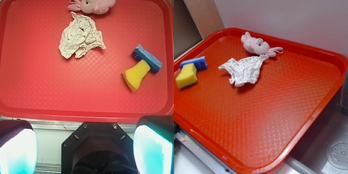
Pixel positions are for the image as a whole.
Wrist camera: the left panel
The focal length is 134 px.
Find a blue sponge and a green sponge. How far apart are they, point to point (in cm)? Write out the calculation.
Blue sponge: at (147, 58), depth ≈ 25.9 cm
Green sponge: at (136, 75), depth ≈ 25.7 cm
Offset in the image plane ≈ 4.1 cm
Depth offset = 25.9 − 25.7 = 0.2 cm
Distance = √(offset in the image plane² + depth offset²) = √(4.1² + 0.2²) = 4.1 cm
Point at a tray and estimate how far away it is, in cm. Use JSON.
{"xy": [38, 91], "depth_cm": 28.5}
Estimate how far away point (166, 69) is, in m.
0.281
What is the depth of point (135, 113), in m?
0.271
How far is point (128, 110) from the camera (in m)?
0.275
